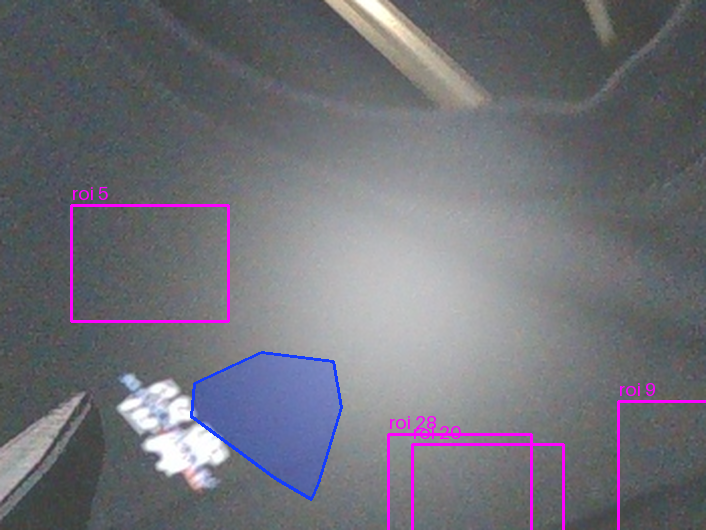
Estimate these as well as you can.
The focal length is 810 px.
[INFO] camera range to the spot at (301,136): 14.7 cm
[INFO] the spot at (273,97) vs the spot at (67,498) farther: the spot at (273,97)
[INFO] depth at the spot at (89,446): 9.6 cm
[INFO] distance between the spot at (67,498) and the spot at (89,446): 0.9 cm
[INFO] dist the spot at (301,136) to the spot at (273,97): 0.9 cm
